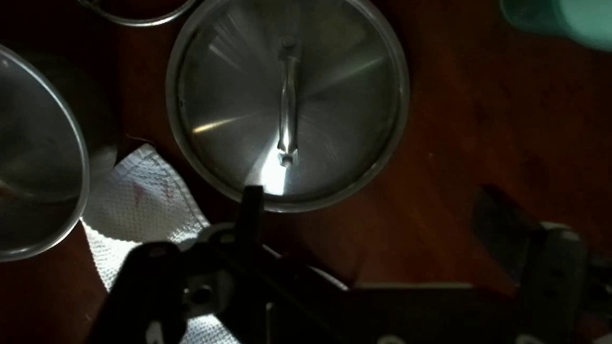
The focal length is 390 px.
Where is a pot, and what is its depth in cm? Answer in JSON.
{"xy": [13, 110], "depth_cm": 31.5}
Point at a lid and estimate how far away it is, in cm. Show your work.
Pixel: (342, 105)
Opposite edges: (172, 51), (403, 128)
Span in pixels = √((403 - 172)² + (128 - 51)²) = 243 px
Real span ≈ 19.2 cm
Distance = focal length × real span / span in pixels = 390 × 19.2 / 243 = 30.8 cm
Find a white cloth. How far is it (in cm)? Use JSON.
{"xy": [140, 201], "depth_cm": 34.4}
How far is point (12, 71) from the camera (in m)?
0.303
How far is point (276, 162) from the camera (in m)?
0.331
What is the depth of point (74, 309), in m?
0.383
